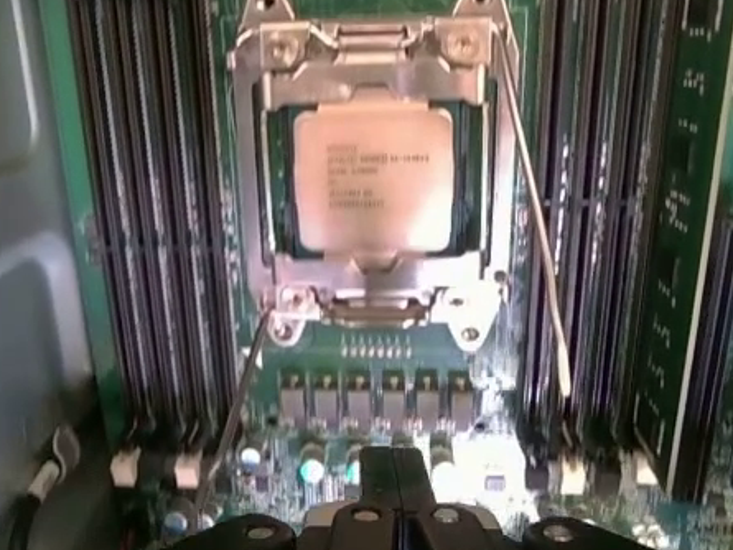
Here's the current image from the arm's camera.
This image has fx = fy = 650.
- Would you say the spot at (246, 307) sits under 390 millimetres away from the camera? True or false?
- true
- The spot at (560, 527) closer than 48 millimetres to the lens? True or false?
- false
- What's the camera depth reading for the spot at (71, 405) (mm)? A rough figure will do. Spell it out.
- two hundred three millimetres
- The spot at (465, 310): more than 100 millimetres from the lens or not? True or false?
- true
